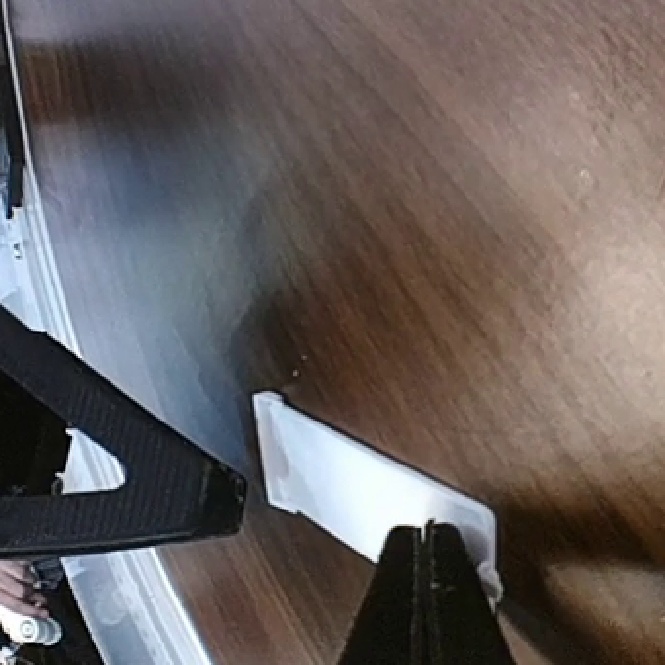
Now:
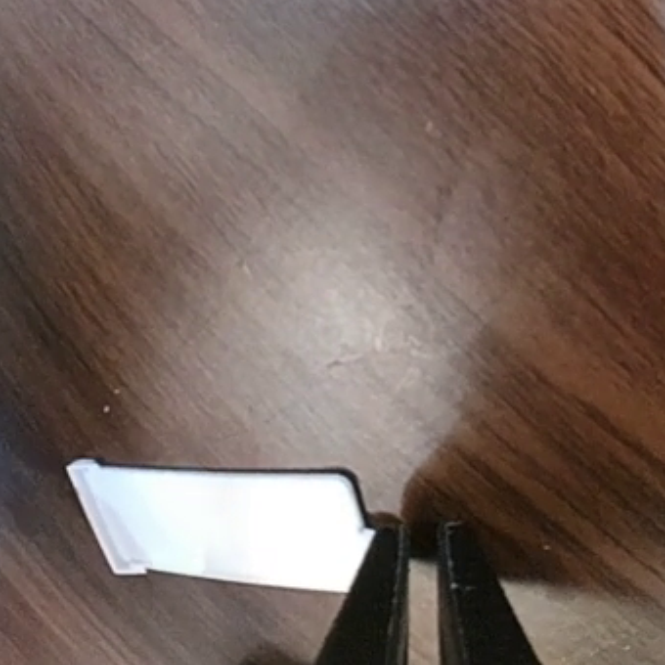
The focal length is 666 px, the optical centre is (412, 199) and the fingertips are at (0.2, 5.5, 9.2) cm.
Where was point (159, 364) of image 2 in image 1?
[338, 336]
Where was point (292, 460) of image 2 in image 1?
[435, 455]
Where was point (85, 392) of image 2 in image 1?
[281, 353]
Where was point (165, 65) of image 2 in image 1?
[350, 40]
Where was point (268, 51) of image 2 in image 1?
[433, 21]
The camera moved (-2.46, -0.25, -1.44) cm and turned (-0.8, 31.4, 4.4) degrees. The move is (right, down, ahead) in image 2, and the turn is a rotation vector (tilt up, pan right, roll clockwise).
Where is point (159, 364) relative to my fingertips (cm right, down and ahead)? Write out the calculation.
In image 1: (338, 336)
Lens distortion: significant, but it mostly cancels in the depth
With the camera's turn undone = (338, 336) rotated by (0.8, -31.4, -4.4) degrees = (-87, 382)
Disparity in x = -87 - 159 = -246 px
Pixels from centre = -87 - 412 = -499 px
Depth = (focal length * move right - pixels from centre * move ahead) / disparity = (666 * (-2.46) - (-499) * (-1.44)) / (-246) = (-1638.36 - 718.56) / (-246) = -2356.92 / (-246) = 9.6 cm
Right of the camera: about -3.9 cm
Down from the camera: about 2.6 cm
From the fingertips = (right, down, depth) - fingertips = (-3.9, 2.6, 9.6) - (0.2, 5.5, 9.2) = (-4.1, -2.9, 0.4) cm
Between the fingers? no
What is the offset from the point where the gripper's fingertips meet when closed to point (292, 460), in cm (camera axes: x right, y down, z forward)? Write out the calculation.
In image 1: (435, 455)
Lens distortion: significant, but it mostly cancels in the depth
With the camera's turn undone = (435, 455) rotated by (0.8, -31.4, -4.4) degrees = (62, 491)
Disparity in x = 62 - 292 = -230 px
Pixels from centre = 62 - 412 = -350 px
Depth = (focal length * move right - pixels from centre * move ahead) / disparity = (666 * (-2.46) - (-350) * (-1.44)) / (-230) = (-1638.36 - 504) / (-230) = -2142.36 / (-230) = 9.3 cm
Right of the camera: about -1.8 cm
Down from the camera: about 3.9 cm
From the fingertips = (right, down, depth) - fingertips = (-1.8, 3.9, 9.3) - (0.2, 5.5, 9.2) = (-2.0, -1.6, 0.1) cm
Between the fingers? maybe
